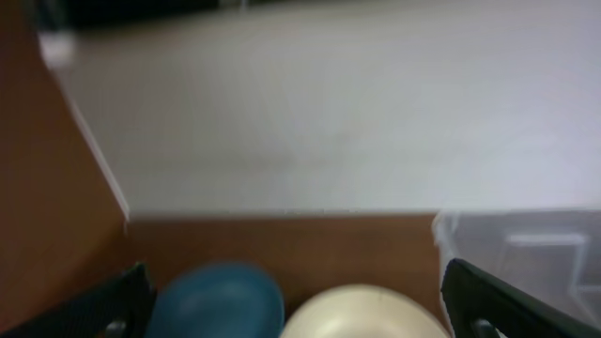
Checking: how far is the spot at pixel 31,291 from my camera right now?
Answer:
Approximately 20.0 in
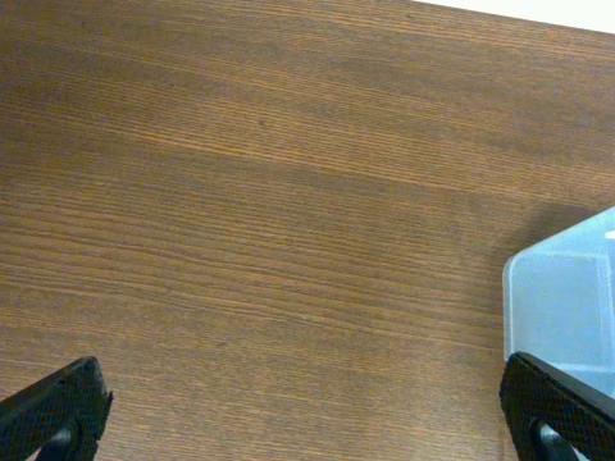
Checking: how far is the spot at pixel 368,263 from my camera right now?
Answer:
Approximately 10.8 in
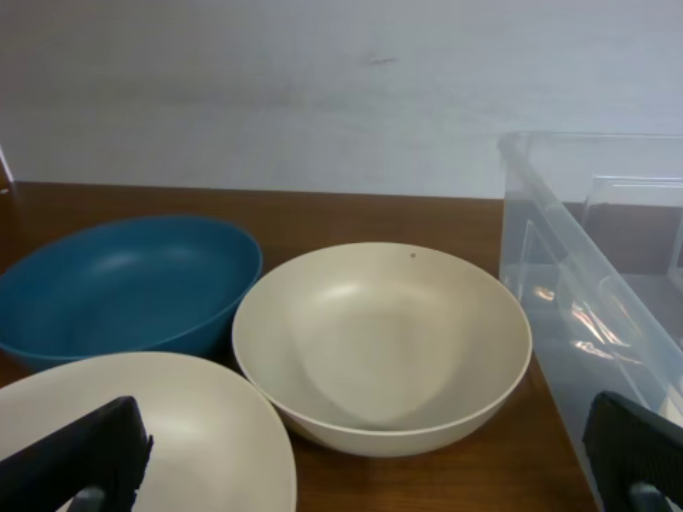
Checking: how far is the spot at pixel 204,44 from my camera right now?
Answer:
Approximately 22.2 in
